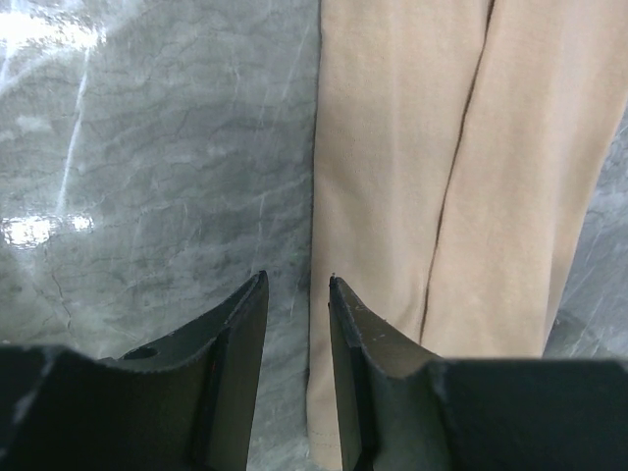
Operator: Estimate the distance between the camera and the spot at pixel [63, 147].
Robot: approx. 0.129 m
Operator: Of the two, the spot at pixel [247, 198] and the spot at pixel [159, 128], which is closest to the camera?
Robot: the spot at pixel [159, 128]
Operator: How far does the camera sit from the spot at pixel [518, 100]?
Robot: approx. 0.202 m
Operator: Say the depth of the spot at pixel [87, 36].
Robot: approx. 0.123 m
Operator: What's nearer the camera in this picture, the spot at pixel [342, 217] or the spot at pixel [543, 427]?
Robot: the spot at pixel [543, 427]
